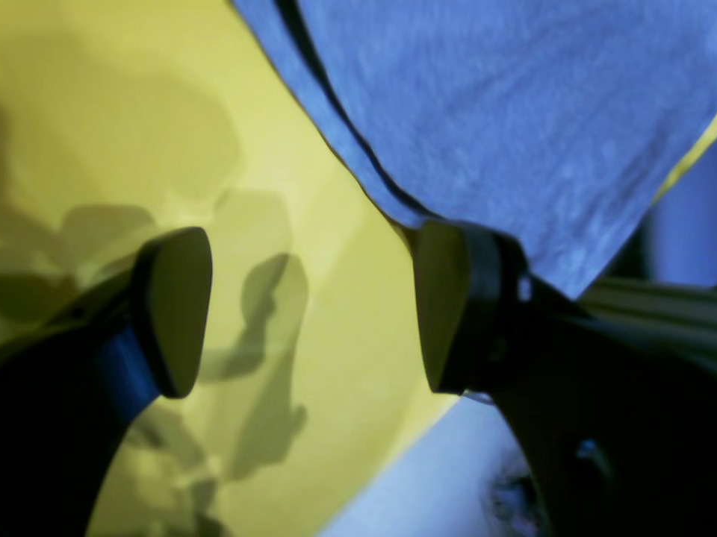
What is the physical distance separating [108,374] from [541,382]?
0.254ft

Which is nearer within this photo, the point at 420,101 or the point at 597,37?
the point at 420,101

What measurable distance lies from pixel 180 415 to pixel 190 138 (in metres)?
0.108

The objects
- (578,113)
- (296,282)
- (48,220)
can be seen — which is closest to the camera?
(48,220)

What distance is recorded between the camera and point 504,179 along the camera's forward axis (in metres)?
0.253

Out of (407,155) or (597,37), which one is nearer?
(407,155)

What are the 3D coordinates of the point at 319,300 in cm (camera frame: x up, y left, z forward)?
(-1.5, 1.8, 18.4)

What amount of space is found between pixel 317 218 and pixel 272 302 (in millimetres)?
42

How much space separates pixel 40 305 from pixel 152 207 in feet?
0.158

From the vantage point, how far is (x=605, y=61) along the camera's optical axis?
29.2cm

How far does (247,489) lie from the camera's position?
0.179 metres

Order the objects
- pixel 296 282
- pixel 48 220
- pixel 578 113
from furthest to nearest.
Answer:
pixel 578 113, pixel 296 282, pixel 48 220

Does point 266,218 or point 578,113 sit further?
point 578,113

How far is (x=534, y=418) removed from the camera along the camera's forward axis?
7.7cm

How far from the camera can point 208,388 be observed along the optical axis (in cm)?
16.0

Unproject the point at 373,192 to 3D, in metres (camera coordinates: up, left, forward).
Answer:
(0.036, -0.006, 0.194)

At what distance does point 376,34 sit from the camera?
18.4 cm

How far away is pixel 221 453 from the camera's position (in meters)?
0.169

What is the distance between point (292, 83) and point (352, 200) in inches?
2.18

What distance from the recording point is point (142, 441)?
150 mm

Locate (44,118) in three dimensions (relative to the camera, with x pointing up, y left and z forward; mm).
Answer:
(46, 97, 116)

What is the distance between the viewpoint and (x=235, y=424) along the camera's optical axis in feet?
0.558
